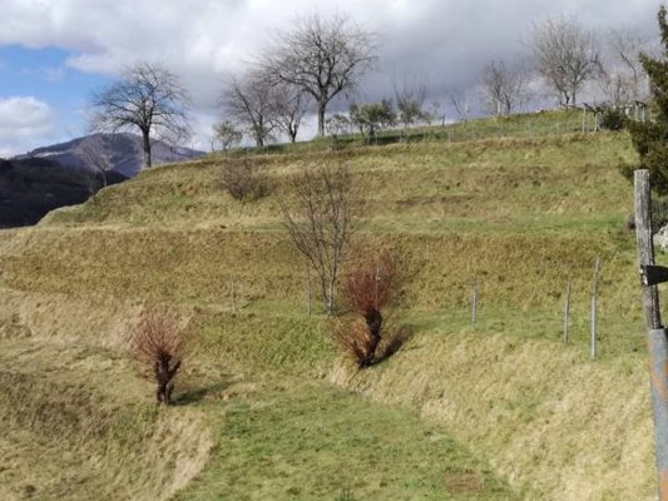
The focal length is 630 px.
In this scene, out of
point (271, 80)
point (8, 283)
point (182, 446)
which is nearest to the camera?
point (182, 446)

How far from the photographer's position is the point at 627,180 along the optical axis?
128 ft

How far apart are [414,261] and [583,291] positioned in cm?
951

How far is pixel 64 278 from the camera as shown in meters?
44.5

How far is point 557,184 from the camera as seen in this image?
42.8 meters

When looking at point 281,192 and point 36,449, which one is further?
point 281,192

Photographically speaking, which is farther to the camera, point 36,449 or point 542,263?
point 542,263

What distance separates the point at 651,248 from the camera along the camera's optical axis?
6.33 m

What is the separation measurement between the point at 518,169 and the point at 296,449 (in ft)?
104

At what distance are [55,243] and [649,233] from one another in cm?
5103

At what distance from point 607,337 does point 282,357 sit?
14.2 metres

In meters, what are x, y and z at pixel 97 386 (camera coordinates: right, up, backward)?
(-10.78, -6.18, -28.58)

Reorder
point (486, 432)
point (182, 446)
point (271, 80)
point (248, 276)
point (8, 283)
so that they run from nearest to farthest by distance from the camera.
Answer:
point (486, 432) → point (182, 446) → point (248, 276) → point (8, 283) → point (271, 80)

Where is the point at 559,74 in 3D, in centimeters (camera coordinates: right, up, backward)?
(2664, 2081, -7469)

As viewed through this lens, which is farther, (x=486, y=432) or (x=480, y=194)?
(x=480, y=194)

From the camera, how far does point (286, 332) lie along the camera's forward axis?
3047cm

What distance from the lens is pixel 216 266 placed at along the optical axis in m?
40.9

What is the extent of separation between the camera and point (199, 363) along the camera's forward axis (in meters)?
30.6

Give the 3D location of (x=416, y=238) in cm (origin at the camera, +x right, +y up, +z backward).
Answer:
(483, 70, -3684)

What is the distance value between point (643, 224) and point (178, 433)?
2078cm

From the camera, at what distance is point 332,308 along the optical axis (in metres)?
31.7

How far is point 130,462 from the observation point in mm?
23155

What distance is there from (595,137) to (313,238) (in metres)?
26.5
